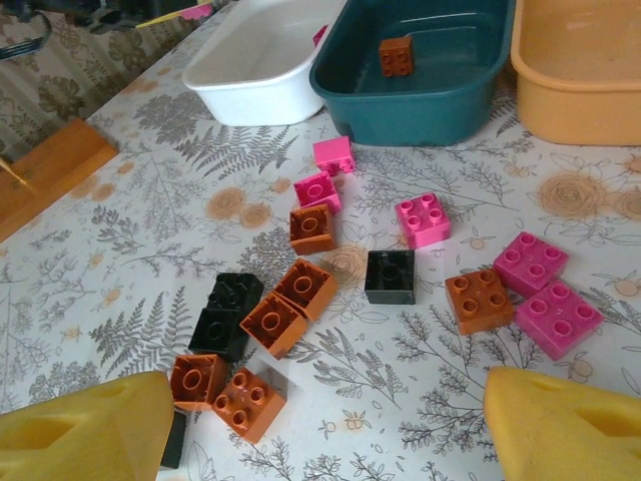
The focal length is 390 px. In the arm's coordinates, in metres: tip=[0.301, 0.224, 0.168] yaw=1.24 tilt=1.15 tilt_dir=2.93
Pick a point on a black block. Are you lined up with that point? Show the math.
Black block: pixel (391, 268)
Spot straight below the gripper: below the image
Gap right in the image ~ 0.012 m
Gap up in the image ~ 0.119 m
Image right, in the arm's axes = (cos(yaw), sin(yaw)) = (cos(1.24), sin(1.24)) = (0.325, 0.946)
Image up, in the arm's axes = (-sin(yaw), cos(yaw)) = (-0.946, 0.325)
Move = gap right * image right + gap up * image up = 0.012 * (0.325, 0.946) + 0.119 * (-0.946, 0.325) = (-0.109, 0.050) m
Goal = tip + move = (0.301, 0.224) + (-0.109, 0.050) = (0.192, 0.274) m
Length of the move = sqrt((-0.109)**2 + 0.050**2) = 0.120 m
Lined up (within 0.02 m)? 0.120 >= 0.02, so no
